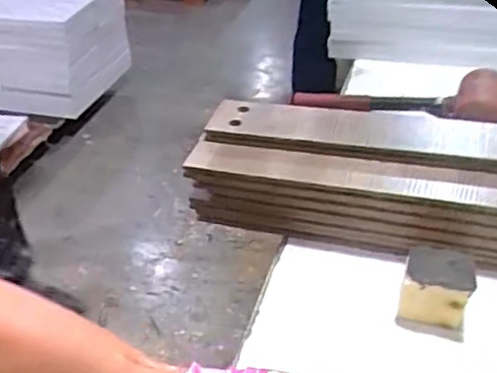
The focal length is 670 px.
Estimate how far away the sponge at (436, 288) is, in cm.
57.4
